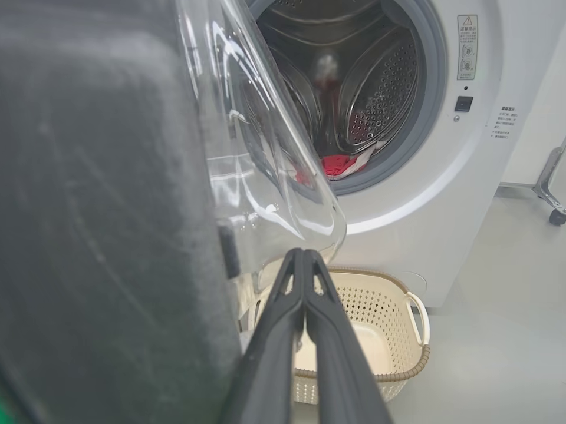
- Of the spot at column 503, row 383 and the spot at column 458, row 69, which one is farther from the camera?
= spot at column 503, row 383
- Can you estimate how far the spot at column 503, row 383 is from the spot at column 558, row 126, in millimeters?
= 907
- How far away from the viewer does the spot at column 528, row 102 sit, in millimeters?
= 368
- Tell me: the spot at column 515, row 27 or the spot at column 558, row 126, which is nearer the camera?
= spot at column 515, row 27
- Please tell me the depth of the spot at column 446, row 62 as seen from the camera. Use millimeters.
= 373
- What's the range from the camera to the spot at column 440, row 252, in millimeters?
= 516
